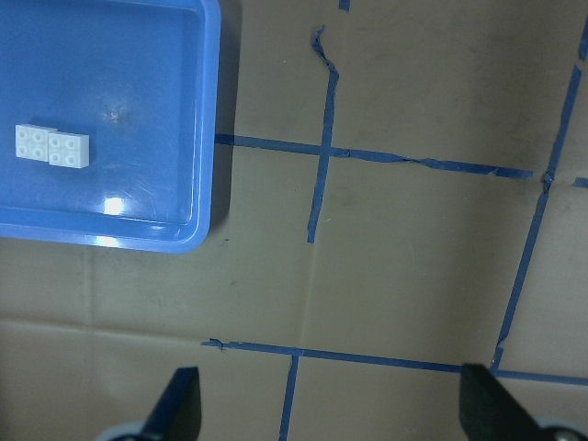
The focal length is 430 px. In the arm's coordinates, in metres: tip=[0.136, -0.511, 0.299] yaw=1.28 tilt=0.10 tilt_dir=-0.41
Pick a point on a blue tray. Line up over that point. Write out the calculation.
Blue tray: at (121, 73)
Going straight down, the gripper lands at: (310, 214)
Error right in the picture ≈ -0.186 m
Error up in the picture ≈ 0.151 m
Picture right, in the arm's axes = (cos(yaw), sin(yaw)) = (cos(1.28), sin(1.28)) = (0.287, 0.958)
Picture up, in the arm's axes = (-sin(yaw), cos(yaw)) = (-0.958, 0.287)
Move = error right * picture right + error up * picture up = -0.186 * (0.287, 0.958) + 0.151 * (-0.958, 0.287) = (-0.198, -0.135) m
Target = tip + move = (0.136, -0.511) + (-0.198, -0.135) = (-0.062, -0.646) m
Distance to move = sqrt((-0.198)^2 + (-0.135)^2) = 0.240 m
Lined up before the move (within 0.02 m)? 0.240 >= 0.02, so no
